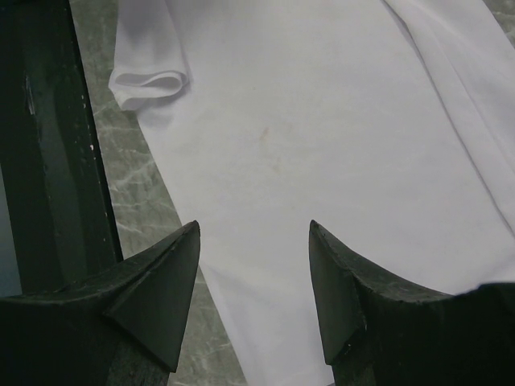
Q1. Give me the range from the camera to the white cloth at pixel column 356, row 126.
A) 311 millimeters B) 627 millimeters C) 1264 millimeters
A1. A

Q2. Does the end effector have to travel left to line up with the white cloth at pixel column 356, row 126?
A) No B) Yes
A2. A

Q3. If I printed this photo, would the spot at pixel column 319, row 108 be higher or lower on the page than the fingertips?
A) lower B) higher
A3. B

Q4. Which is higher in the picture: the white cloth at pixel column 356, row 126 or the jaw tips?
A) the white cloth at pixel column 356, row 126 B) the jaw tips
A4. A

